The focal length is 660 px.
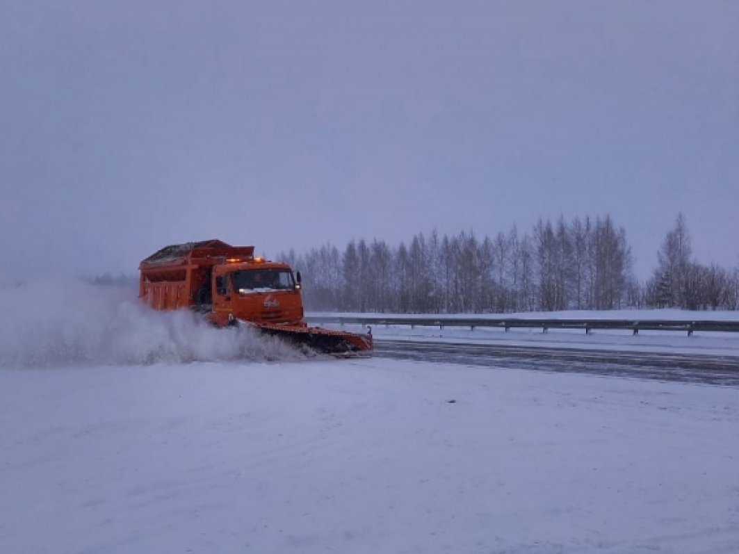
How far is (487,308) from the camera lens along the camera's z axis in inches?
2935

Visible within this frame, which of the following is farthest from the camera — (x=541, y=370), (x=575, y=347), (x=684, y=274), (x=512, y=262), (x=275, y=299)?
(x=512, y=262)

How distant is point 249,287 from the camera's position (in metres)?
19.3

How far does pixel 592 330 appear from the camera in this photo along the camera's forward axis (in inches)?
1284

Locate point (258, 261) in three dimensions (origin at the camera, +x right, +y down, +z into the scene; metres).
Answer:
(-3.39, -0.47, 20.19)

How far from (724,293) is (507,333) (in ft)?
74.0

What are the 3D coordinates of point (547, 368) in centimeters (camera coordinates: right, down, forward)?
(458, 236, 1699)

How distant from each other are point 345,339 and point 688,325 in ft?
49.9

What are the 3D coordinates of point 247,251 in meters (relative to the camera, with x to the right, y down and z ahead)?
(-4.14, -0.87, 22.25)

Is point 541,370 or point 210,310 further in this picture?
point 210,310

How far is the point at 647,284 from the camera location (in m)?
63.8

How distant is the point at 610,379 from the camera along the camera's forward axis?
1454 centimetres

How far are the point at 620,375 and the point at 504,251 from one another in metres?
63.3

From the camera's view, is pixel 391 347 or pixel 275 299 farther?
pixel 391 347

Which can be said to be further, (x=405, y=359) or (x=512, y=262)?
(x=512, y=262)

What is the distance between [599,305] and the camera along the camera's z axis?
65.7 meters

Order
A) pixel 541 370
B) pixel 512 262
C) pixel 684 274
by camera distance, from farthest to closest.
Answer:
pixel 512 262 > pixel 684 274 > pixel 541 370

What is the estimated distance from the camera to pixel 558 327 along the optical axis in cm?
3202

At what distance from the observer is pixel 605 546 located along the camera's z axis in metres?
5.12

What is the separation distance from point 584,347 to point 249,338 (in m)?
12.9

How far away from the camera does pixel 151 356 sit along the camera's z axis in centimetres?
1738

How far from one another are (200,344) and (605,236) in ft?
191

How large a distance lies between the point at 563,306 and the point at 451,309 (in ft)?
43.5
